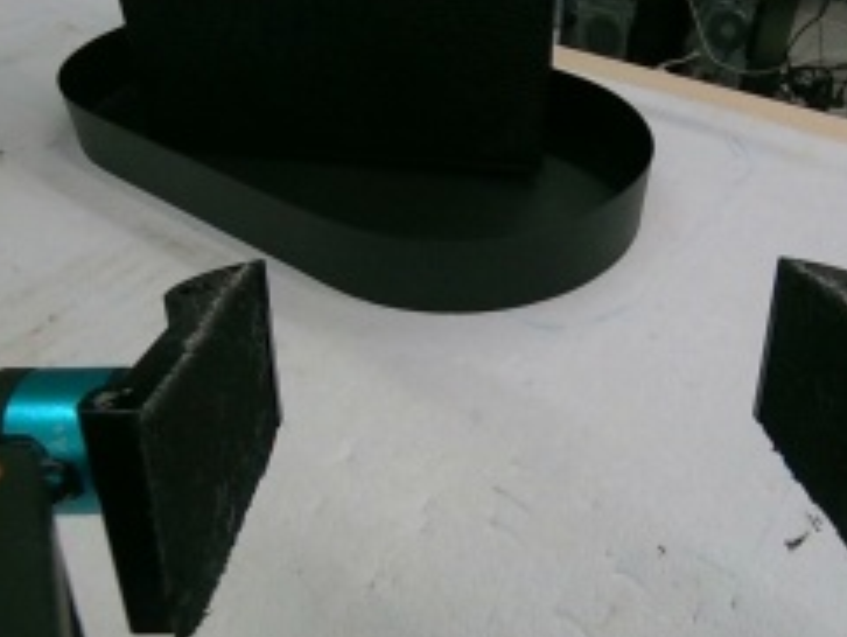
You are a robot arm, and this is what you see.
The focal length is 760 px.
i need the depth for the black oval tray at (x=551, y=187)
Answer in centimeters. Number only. 32.7
